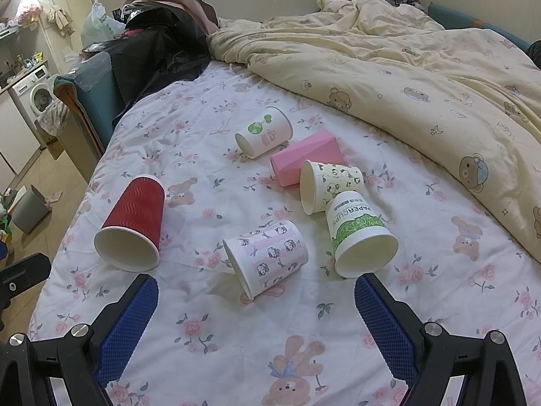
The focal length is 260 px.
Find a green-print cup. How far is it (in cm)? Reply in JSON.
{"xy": [359, 234], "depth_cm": 23.2}
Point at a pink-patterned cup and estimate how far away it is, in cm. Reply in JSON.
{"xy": [266, 255], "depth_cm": 23.7}
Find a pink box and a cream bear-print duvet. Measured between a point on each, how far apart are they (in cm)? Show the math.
Pink box: at (304, 161), depth ≈ 32.5 cm
Cream bear-print duvet: at (455, 94), depth ≈ 37.1 cm
Offset across the image ≈ 38.2 cm
Depth offset = 37.1 - 32.5 = 4.6 cm
Total distance = √(offset across the image² + depth offset²) = √(38.2² + 4.6²) = 38.5 cm
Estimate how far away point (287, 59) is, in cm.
54.8
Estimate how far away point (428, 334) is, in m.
0.063
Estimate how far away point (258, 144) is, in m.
0.404
